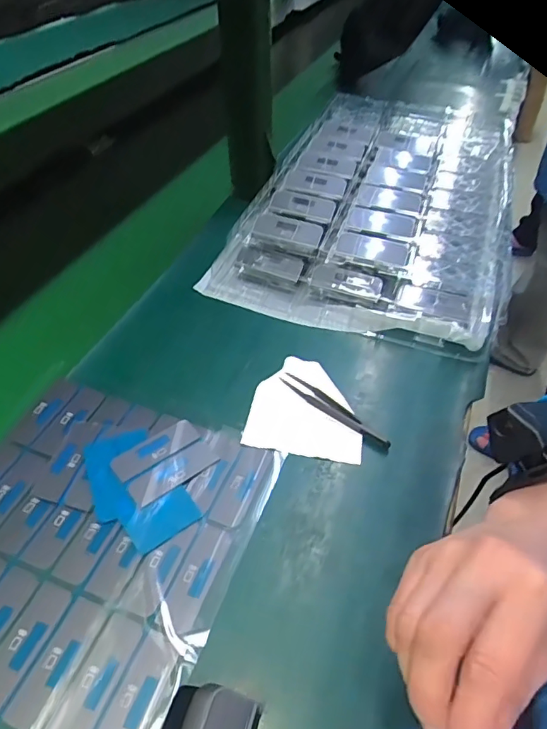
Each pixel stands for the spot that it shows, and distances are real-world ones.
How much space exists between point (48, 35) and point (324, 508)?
4.625ft

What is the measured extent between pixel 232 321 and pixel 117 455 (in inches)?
7.55

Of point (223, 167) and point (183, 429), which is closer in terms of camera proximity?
point (183, 429)

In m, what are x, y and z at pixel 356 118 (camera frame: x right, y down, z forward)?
(0.134, -0.398, 0.808)

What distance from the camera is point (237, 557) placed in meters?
0.346

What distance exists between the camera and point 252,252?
0.542 meters

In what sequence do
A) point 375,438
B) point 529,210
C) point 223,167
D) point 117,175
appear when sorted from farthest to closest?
point 529,210 → point 117,175 → point 223,167 → point 375,438

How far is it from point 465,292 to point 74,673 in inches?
18.30

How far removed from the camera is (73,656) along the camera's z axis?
301 millimetres

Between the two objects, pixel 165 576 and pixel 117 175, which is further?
pixel 117 175

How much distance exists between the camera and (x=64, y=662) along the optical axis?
299 millimetres

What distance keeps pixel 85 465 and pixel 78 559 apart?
0.073 metres

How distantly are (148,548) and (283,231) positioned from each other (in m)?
0.351

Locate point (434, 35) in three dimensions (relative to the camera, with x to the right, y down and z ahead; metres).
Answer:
(0.360, -0.734, 1.115)

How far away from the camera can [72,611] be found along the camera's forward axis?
0.318m

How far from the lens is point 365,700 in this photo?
0.946 feet

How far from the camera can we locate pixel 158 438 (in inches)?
16.00

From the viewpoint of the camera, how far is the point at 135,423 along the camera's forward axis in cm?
41.9

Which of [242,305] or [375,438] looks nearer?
[375,438]

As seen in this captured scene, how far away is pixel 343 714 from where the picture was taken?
28.4 cm

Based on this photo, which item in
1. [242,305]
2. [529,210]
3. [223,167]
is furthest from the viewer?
[529,210]

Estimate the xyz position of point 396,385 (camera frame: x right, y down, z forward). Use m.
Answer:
(0.113, 0.019, 0.459)

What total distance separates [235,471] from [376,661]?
0.527 ft
